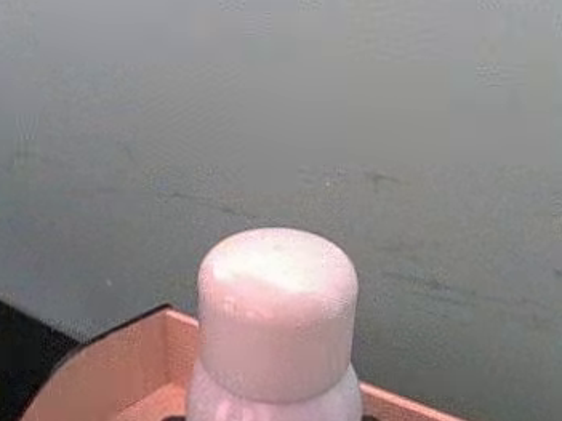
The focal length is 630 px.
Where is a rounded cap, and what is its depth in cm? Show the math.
Location: (279, 288)
Edges: (277, 229), (277, 400)
Apparent size = 400 − 229 = 171 px
Physical size ≈ 3.5 cm
Depth = focal length × physical size ÷ apparent size = 630 × 3.5 ÷ 171 = 12.9 cm
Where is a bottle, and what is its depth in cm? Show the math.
Location: (274, 400)
Edges: (187, 404), (361, 397)
Apparent size = √((361 − 187)² + (404 − 397)²) = 174 px
Physical size ≈ 3.8 cm
Depth = focal length × physical size ÷ apparent size = 630 × 3.8 ÷ 174 = 13.8 cm
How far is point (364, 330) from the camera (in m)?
0.414
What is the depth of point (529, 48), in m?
0.301
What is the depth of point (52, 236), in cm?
63.3
